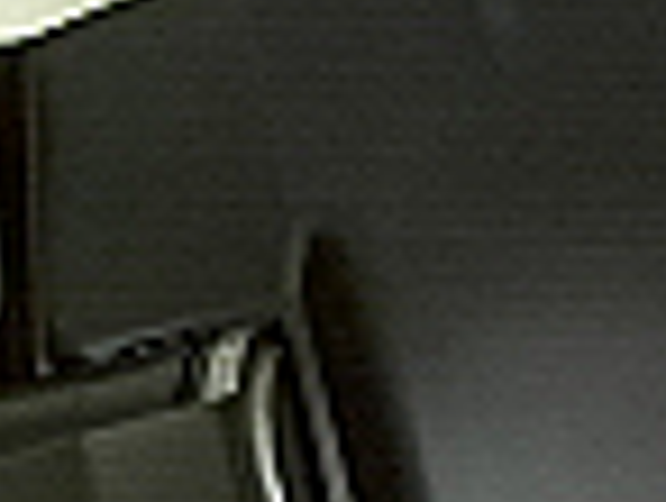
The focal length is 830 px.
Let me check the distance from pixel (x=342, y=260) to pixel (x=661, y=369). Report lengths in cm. That's roughly 15.6 cm.
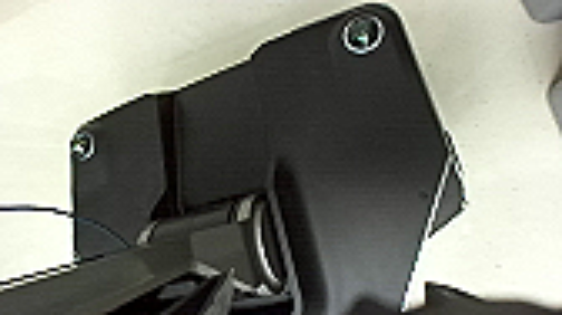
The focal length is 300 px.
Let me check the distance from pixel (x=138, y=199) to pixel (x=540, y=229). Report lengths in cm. That's roughly 73.7 cm.
